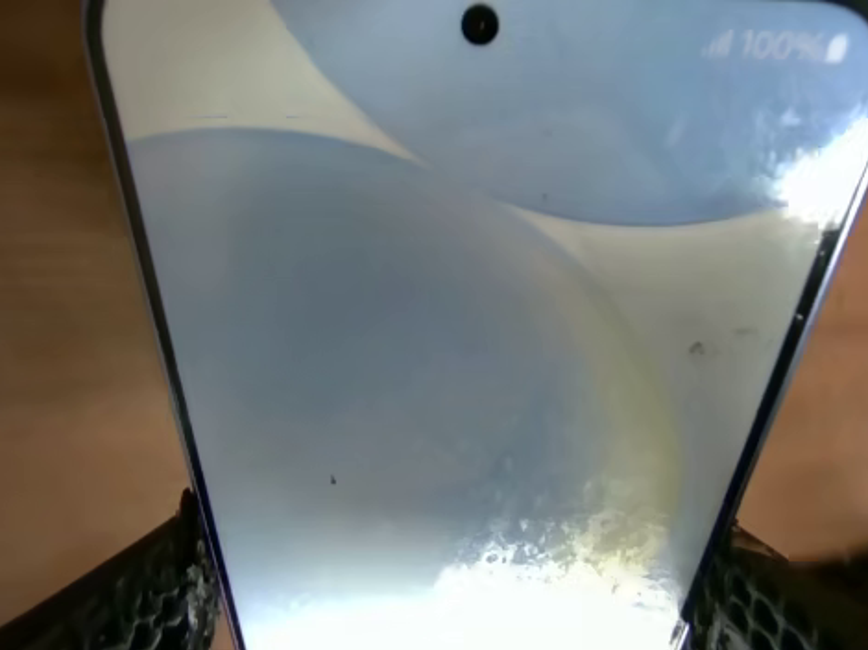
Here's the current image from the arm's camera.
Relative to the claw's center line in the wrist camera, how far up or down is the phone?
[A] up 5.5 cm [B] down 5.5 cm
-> A
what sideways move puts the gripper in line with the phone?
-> right 0.4 cm
